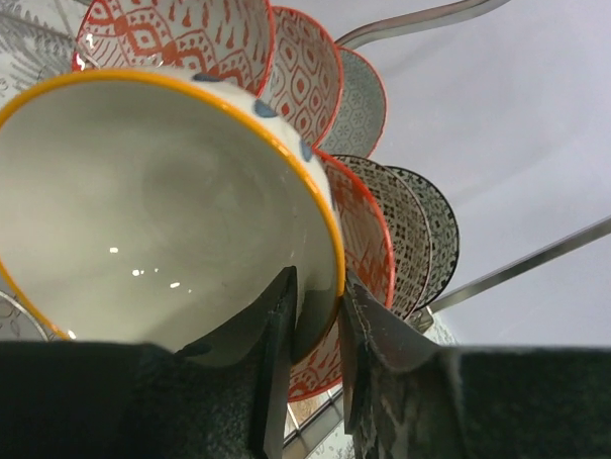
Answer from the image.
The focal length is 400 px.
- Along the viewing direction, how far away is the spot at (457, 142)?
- 52.5 cm
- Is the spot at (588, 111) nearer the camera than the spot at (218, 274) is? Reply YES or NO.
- NO
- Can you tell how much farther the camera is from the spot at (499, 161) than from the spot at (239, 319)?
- 41.8 cm
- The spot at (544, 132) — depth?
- 48.6 cm
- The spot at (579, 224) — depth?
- 50.6 cm
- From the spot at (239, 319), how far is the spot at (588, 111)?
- 53.0 cm
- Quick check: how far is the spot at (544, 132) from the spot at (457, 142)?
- 10.4 cm
